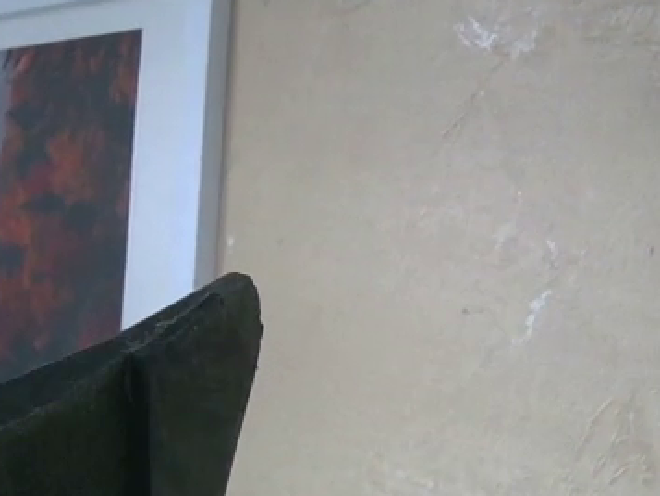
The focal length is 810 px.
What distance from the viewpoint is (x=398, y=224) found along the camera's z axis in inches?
15.57

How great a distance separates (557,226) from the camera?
1.127ft

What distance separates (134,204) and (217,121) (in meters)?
0.08

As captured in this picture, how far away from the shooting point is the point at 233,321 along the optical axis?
0.459 ft

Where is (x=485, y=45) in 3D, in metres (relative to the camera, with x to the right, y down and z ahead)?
(0.073, -0.096, 0.370)

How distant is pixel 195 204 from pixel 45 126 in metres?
0.16

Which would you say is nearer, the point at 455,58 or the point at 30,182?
the point at 455,58

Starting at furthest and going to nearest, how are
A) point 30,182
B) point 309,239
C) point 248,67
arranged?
1. point 30,182
2. point 248,67
3. point 309,239

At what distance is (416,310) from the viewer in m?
0.39

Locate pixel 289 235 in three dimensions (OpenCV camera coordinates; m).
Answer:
(-0.020, -0.007, 0.438)

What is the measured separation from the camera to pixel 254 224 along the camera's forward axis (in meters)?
0.46

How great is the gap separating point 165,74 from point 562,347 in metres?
0.29

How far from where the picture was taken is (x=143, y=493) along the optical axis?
110 mm

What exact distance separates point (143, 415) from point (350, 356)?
305 mm

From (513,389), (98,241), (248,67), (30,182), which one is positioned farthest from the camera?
(30,182)

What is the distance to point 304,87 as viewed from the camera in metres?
0.44

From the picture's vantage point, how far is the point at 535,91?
0.35 m

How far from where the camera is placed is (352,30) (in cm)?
42.0

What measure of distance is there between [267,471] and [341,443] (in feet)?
0.17

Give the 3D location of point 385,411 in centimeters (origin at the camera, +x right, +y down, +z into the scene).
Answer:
(2.8, 7.9, 39.6)

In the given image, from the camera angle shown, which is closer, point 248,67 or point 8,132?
point 248,67

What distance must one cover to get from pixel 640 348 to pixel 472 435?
90 millimetres

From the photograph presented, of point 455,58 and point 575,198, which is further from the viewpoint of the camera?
point 455,58
